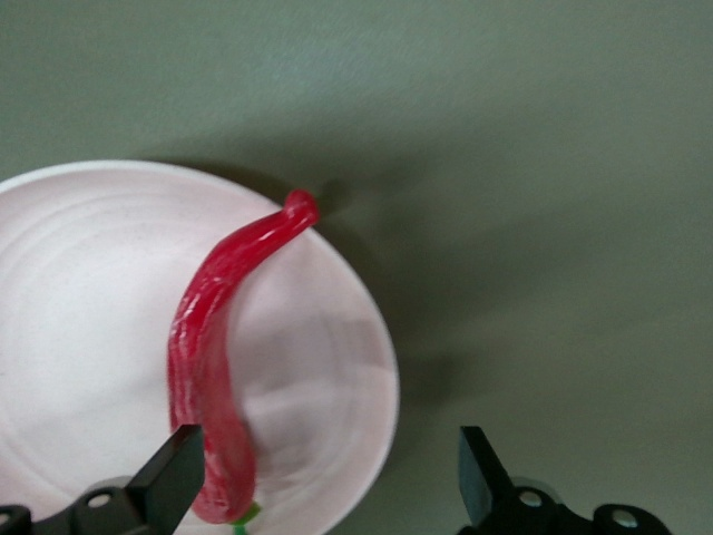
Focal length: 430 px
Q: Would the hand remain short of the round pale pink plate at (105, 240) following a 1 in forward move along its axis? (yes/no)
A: no
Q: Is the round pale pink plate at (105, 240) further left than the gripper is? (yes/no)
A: yes
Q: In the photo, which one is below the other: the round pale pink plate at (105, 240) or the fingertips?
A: the fingertips
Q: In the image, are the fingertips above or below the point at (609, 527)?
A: above
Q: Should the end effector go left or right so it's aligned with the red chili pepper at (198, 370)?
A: left
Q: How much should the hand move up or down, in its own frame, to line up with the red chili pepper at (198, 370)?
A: 2.2 cm up
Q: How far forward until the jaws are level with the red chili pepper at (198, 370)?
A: 1.0 cm
